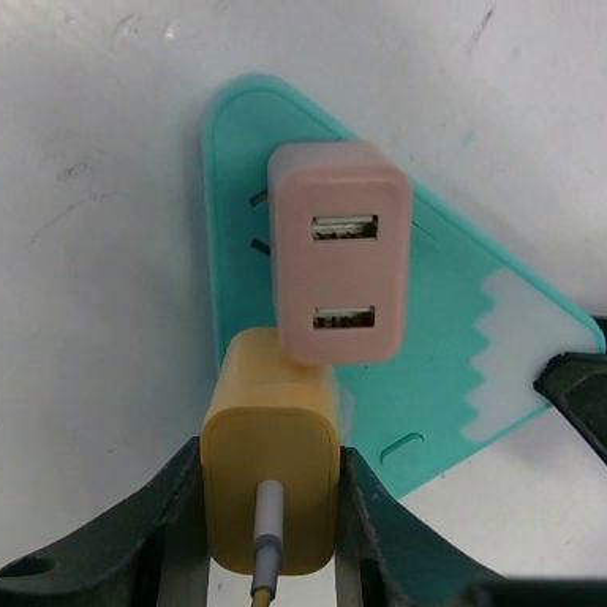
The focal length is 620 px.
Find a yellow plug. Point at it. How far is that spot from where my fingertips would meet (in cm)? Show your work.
Where the fingertips would meet: pixel (279, 457), depth ≈ 14.9 cm
Yellow plug: pixel (269, 427), depth ≈ 12.1 cm
Forward = object depth - fingertip depth = 12.1 - 14.9 = -2.8 cm
Right of the fingertips ≈ -0.1 cm
Down from the fingertips ≈ -0.9 cm
Distance = √(forward² + right² + down²) = √((-2.8)² + (-0.1)² + (-0.9)²) = 2.9 cm
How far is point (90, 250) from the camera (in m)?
0.176
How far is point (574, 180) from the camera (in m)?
0.235
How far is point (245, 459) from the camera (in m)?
0.124
